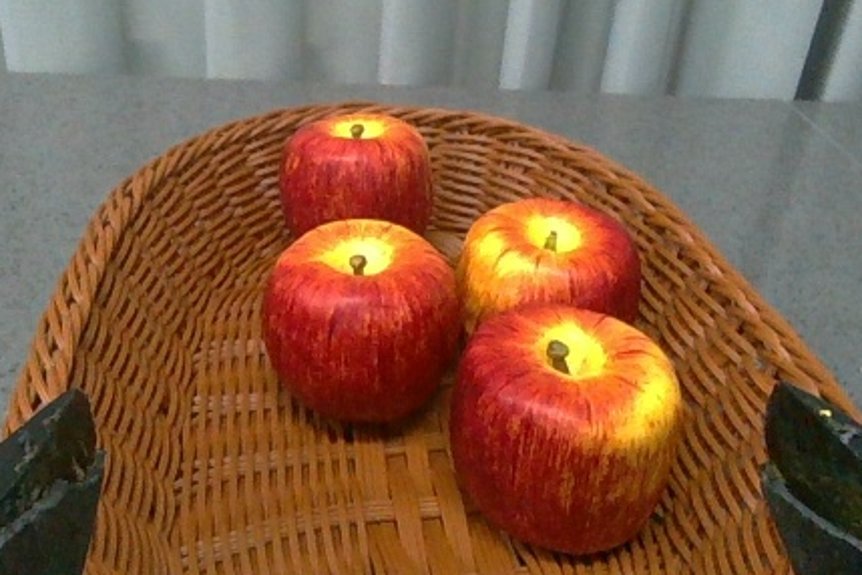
end effector to the basket at (165, 258) axial (millimeters) = 213
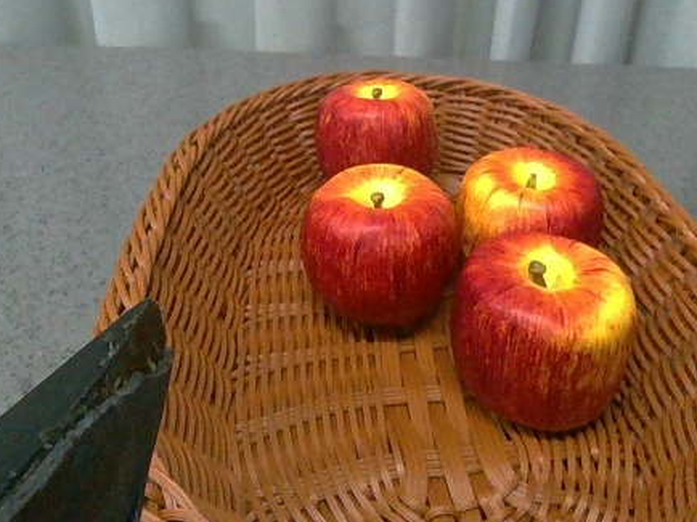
end effector to the apples axial (millimeters) = 134
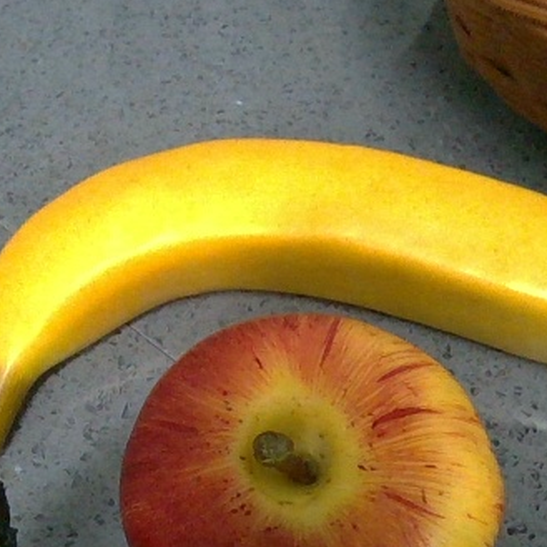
end effector to the banana axial (millimeters) = 78
